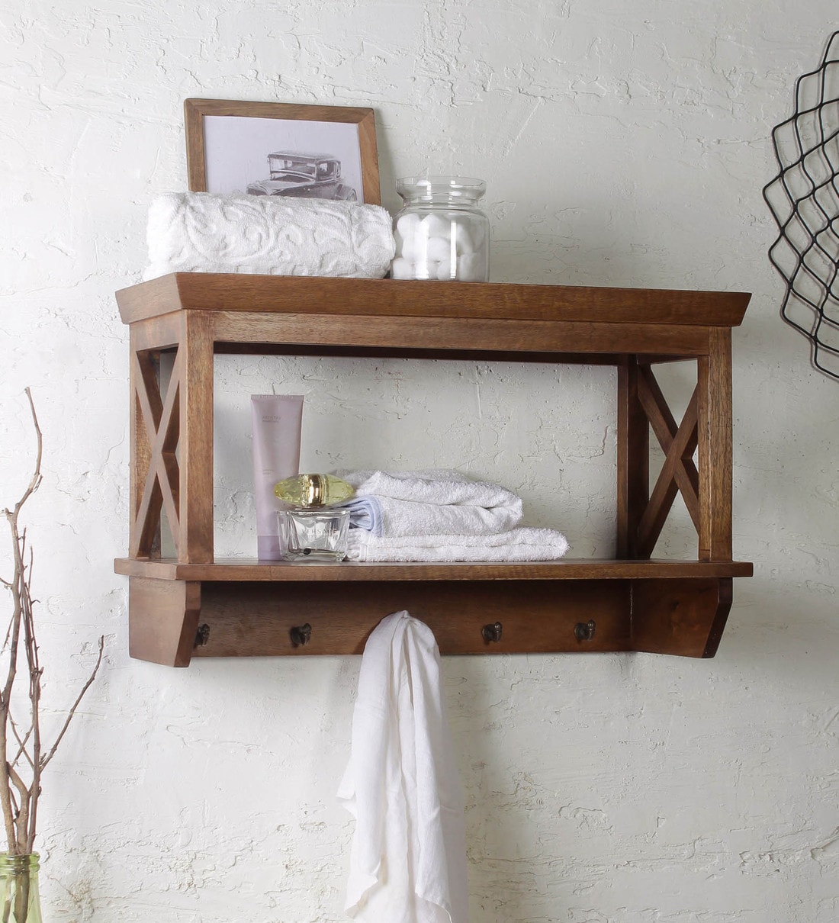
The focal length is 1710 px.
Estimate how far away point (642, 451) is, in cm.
196.0
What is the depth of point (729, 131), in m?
2.009
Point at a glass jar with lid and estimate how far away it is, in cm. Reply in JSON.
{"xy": [442, 229], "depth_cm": 173.3}
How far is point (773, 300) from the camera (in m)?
2.023
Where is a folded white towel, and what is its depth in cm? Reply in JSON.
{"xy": [267, 236], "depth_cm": 167.8}
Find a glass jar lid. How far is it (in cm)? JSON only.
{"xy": [442, 189], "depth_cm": 175.6}
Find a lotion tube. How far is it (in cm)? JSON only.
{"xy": [274, 461], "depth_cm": 176.7}
